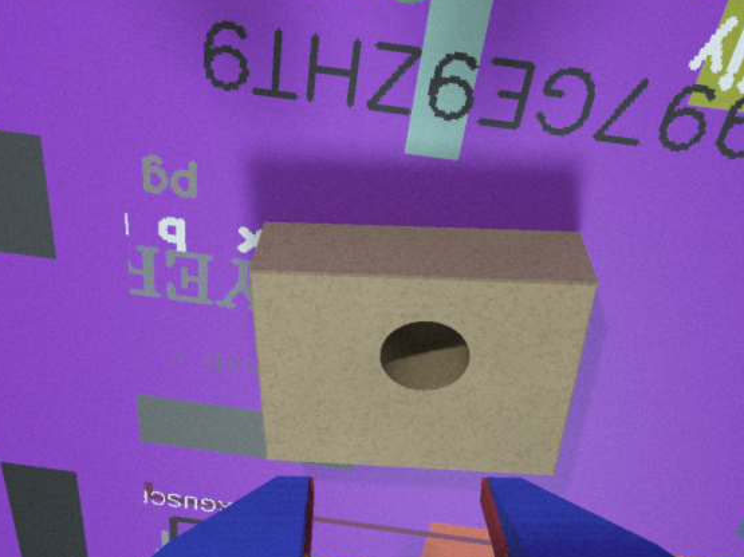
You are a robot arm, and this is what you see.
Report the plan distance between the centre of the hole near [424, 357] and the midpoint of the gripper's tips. 0.5 cm
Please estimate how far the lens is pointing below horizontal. 57°
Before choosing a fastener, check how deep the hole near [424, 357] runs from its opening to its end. 1.7 cm
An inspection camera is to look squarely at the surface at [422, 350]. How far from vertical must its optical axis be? 88°
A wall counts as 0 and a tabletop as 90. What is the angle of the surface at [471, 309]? 90°
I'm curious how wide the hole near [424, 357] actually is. 2.0 cm
